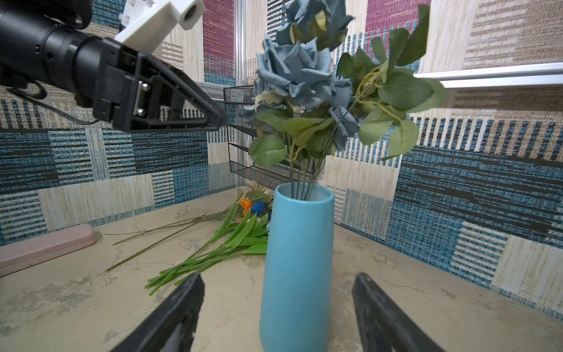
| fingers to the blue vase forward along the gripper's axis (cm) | 9 |
